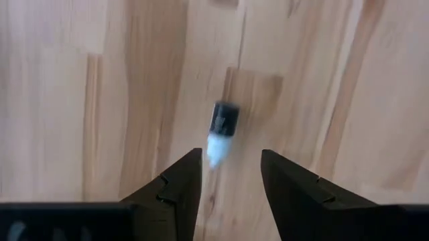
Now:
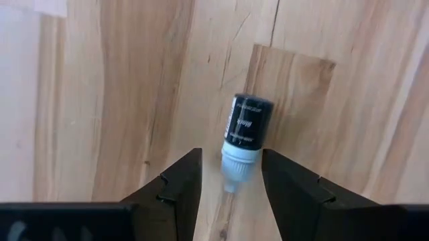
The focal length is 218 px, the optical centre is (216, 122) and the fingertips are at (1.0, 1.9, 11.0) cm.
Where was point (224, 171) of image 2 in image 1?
[210, 152]
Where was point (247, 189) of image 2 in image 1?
[227, 163]
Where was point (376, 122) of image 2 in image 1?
[316, 115]
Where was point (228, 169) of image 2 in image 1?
[213, 150]
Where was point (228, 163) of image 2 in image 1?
[213, 147]
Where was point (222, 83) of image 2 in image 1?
[207, 93]
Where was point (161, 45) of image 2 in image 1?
[165, 71]
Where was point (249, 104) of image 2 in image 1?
[224, 109]
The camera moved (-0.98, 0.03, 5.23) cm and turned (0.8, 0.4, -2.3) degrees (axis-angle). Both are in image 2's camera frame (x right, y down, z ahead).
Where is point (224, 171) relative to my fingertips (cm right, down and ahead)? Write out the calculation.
In image 1: (210, 152)
Lens distortion: small
Corrected for the turn = (210, 152) rotated by (-0.8, -0.4, 2.3) degrees = (207, 155)
Parallax in x = 207 - 224 = -17 px
Pixels from centre = 207 - 216 = -9 px
Depth = (focal length * move right - pixels from centre * move ahead) / parallax = (218 * (-0.98) - (-9) * 5.23) / (-17) = (-213.64 - (-47.07)) / (-17) = -166.57 / (-17) = 9.8 cm
Right of the camera = (x - centre x) * depth / focal length = (224 - 216) * 9.8 / 218 = 0.4 cm
Down from the camera = (y - centre y) * depth / focal length = (171 - 122) * 9.8 / 218 = 2.2 cm
Offset = (right, down, depth) - fingertips = (0.4, 2.2, 9.8) - (1.0, 1.9, 11.0) = (-0.6, 0.3, -1.2) cm
Would closing now pinch that exact spot? yes
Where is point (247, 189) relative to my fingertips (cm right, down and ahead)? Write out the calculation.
In image 1: (227, 163)
Lens distortion: small
Corrected for the turn = (227, 163) rotated by (-0.8, -0.4, 2.3) degrees = (224, 167)
Parallax in x = 224 - 247 = -23 px
Pixels from centre = 224 - 216 = 8 px
Depth = (focal length * move right - pixels from centre * move ahead) / parallax = (218 * (-0.98) - 8 * 5.23) / (-23) = (-213.64 - 41.84) / (-23) = -255.48 / (-23) = 11.1 cm
Right of the camera = (x - centre x) * depth / focal length = (247 - 216) * 11.1 / 218 = 1.6 cm
Down from the camera = (y - centre y) * depth / focal length = (189 - 122) * 11.1 / 218 = 3.4 cm
Offset = (right, down, depth) - fingertips = (1.6, 3.4, 11.1) - (1.0, 1.9, 11.0) = (0.6, 1.5, 0.1) cm
Would closing now pinch that exact spot? maybe
